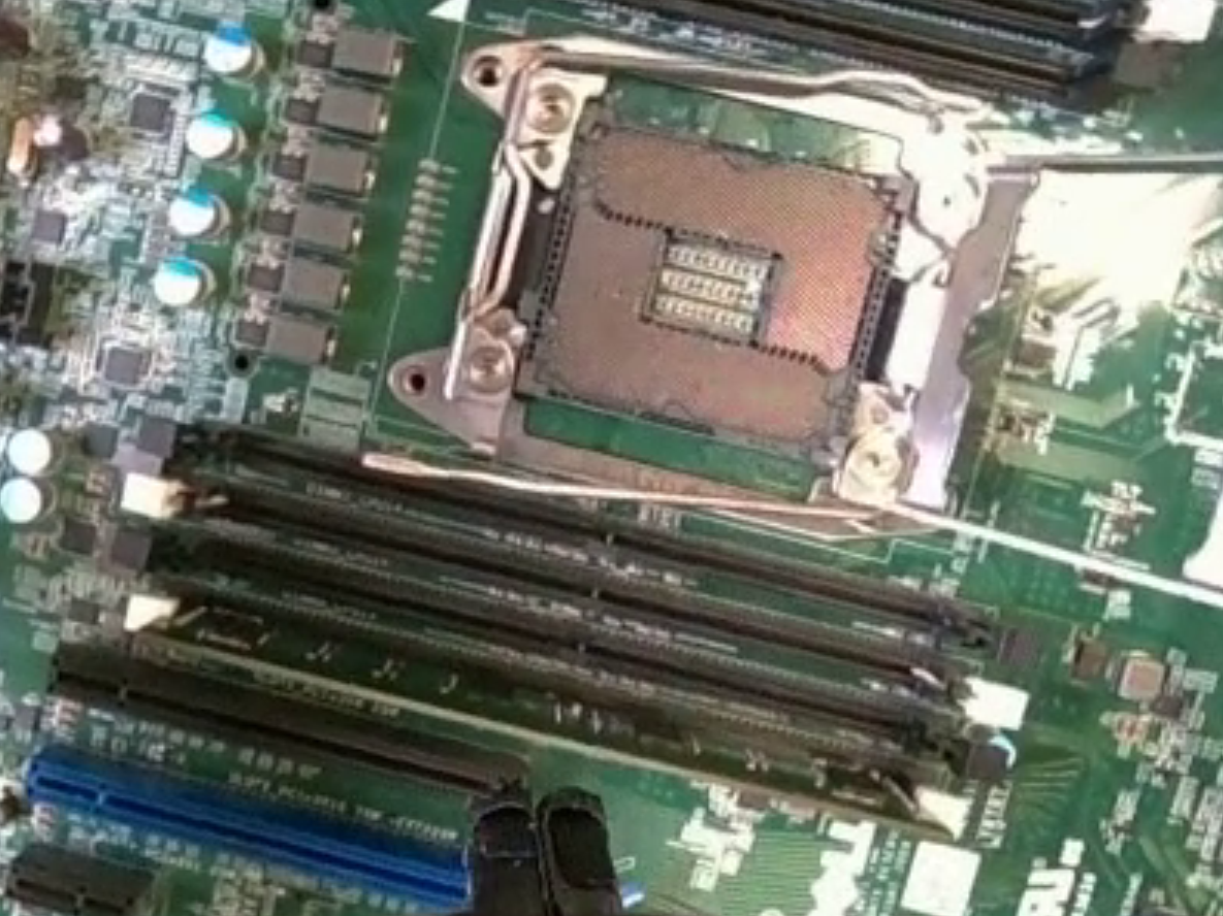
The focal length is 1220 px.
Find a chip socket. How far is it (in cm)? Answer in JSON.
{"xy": [713, 295], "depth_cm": 21.5}
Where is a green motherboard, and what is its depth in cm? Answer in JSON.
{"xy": [1134, 815], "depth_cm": 21.7}
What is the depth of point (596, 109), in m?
0.21
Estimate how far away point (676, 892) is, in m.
0.23
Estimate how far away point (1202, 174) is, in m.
0.21
